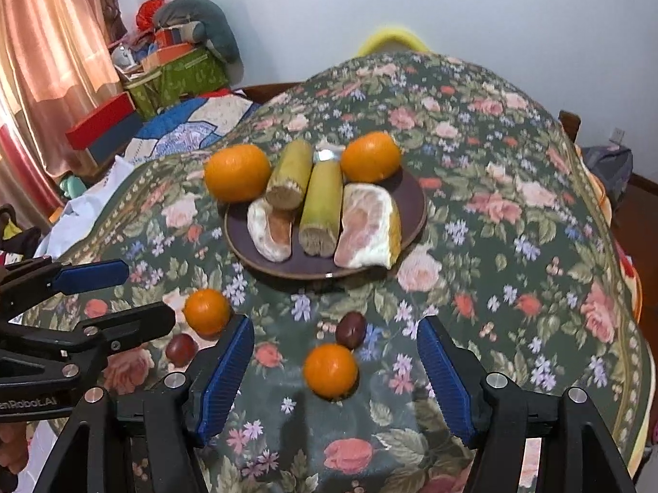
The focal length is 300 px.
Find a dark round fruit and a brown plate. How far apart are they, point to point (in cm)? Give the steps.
Dark round fruit: at (351, 329), depth ≈ 19.3 cm
Brown plate: at (300, 266), depth ≈ 23.8 cm
Offset in the image plane ≈ 5.5 cm
Depth offset = 23.8 − 19.3 = 4.5 cm
Distance = √(offset in the image plane² + depth offset²) = √(5.5² + 4.5²) = 7.1 cm
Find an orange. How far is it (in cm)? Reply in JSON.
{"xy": [236, 173], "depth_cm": 25.2}
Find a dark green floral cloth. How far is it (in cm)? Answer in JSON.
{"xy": [515, 260], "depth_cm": 23.1}
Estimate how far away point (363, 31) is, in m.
1.145
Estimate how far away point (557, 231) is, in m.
0.244
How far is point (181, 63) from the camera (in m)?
1.184
